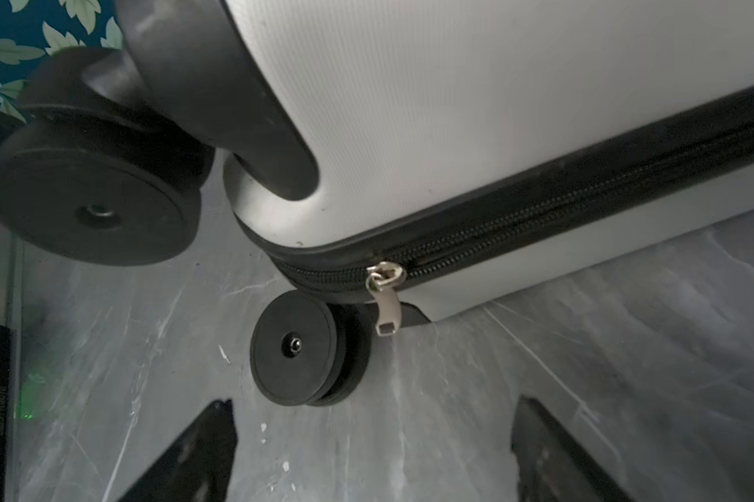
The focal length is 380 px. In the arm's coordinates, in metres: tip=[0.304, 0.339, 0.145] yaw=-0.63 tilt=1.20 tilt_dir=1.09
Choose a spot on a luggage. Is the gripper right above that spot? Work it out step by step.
Luggage: at (502, 72)
Where the gripper would land: (461, 483)
Error right in the image ≈ 0.049 m
Error up in the image ≈ 0.060 m
Image right, in the arm's axes = (cos(yaw), sin(yaw)) = (cos(-0.63), sin(-0.63)) = (0.808, -0.589)
Image up, in the arm's axes = (-sin(yaw), cos(yaw)) = (0.589, 0.808)
Move = error right × image right + error up × image up = 0.049 × (0.808, -0.589) + 0.060 × (0.589, 0.808) = (0.075, 0.020) m
Target = tip + move = (0.304, 0.339) + (0.075, 0.020) = (0.379, 0.359) m
Distance to move = √(0.075² + 0.020²) = 0.078 m
Lined up (within 0.02 m)? 0.078 ≥ 0.02, so no
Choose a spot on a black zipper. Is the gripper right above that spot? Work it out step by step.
Black zipper: at (453, 247)
Where the gripper would land: (461, 483)
Error right in the image ≈ 0.026 m (as if seen from straight overhead; perspective puts the point's pixel left of the landing spot)
Error up in the image ≈ 0.053 m
Image right, in the arm's axes = (cos(yaw), sin(yaw)) = (cos(-0.63), sin(-0.63)) = (0.808, -0.589)
Image up, in the arm's axes = (-sin(yaw), cos(yaw)) = (0.589, 0.808)
Move = error right × image right + error up × image up = 0.026 × (0.808, -0.589) + 0.053 × (0.589, 0.808) = (0.052, 0.028) m
Target = tip + move = (0.304, 0.339) + (0.052, 0.028) = (0.356, 0.367) m
Distance to move = √(0.052² + 0.028²) = 0.059 m
Lined up (within 0.02 m)? 0.059 ≥ 0.02, so no
